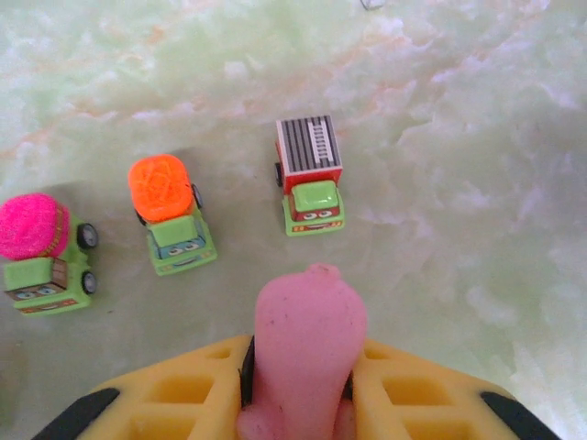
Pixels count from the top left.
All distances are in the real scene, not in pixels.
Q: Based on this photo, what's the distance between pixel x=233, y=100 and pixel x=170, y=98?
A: Around 0.037 meters.
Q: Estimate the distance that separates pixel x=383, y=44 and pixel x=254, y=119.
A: Around 0.096 meters.
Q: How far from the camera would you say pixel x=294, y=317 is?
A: Around 0.077 meters.
